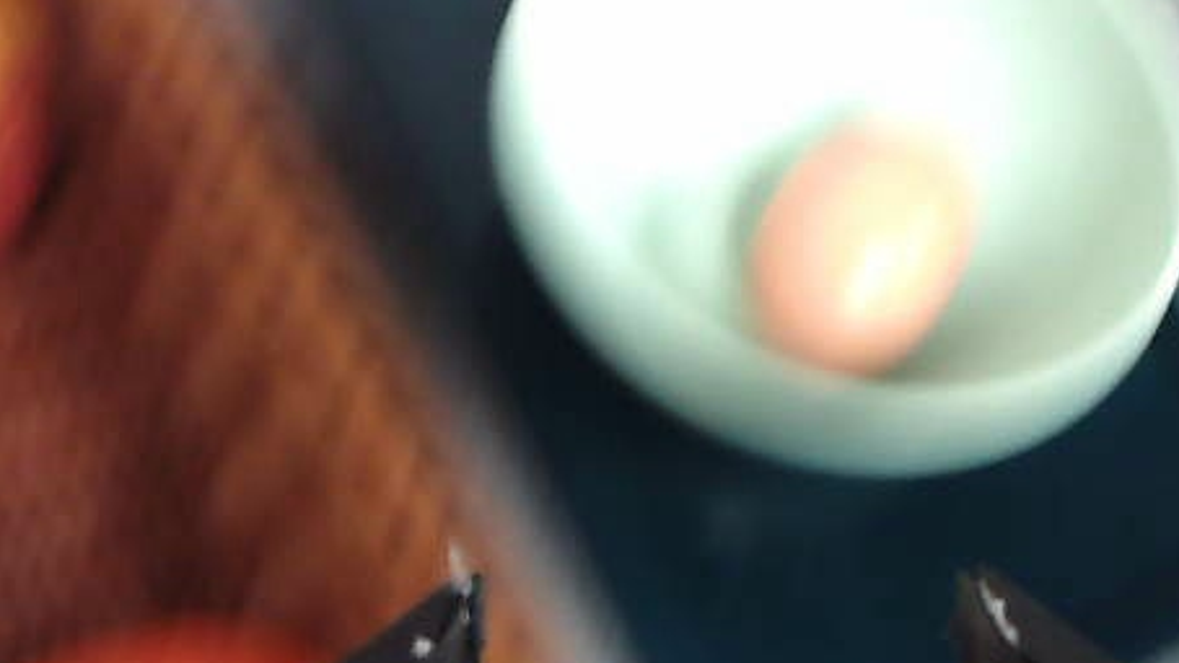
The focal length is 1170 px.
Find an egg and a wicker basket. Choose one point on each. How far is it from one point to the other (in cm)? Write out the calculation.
Egg: pixel (864, 236), depth ≈ 25.7 cm
Wicker basket: pixel (167, 413), depth ≈ 22.7 cm
Gap across the image ≈ 14.2 cm
Depth gap = 25.7 - 22.7 = 3.0 cm
Total distance = √(gap across the image² + depth gap²) = √(14.2² + 3.0²) = 14.5 cm
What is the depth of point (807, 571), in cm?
25.5
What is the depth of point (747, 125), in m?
0.280
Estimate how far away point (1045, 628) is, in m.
0.112
